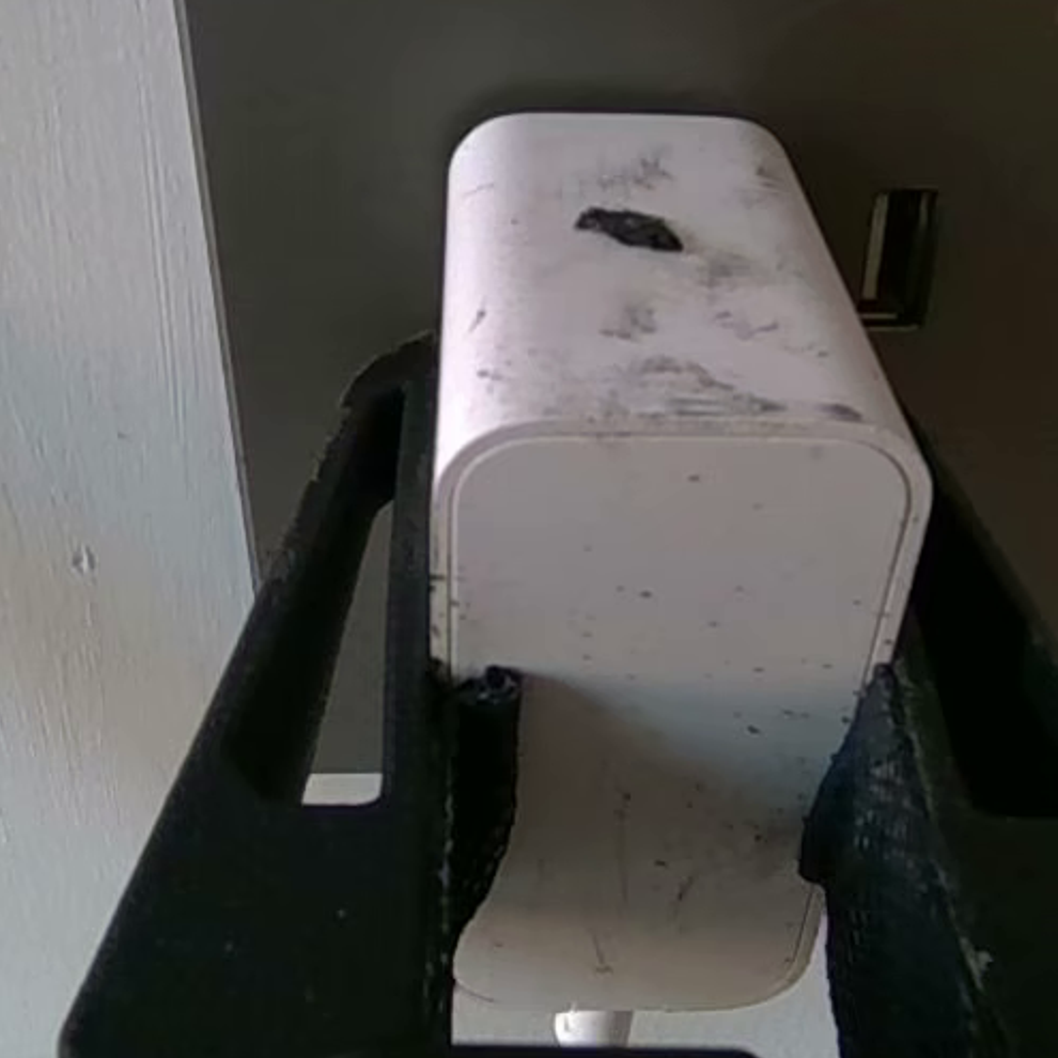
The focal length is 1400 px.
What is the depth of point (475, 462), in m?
0.09
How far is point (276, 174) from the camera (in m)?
0.13
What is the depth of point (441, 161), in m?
0.13
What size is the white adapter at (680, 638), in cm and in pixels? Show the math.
True size ≈ 7.6 cm
Opposite edges: (680, 118), (680, 1007)
Size in the image = 1007 − 118 = 889 px
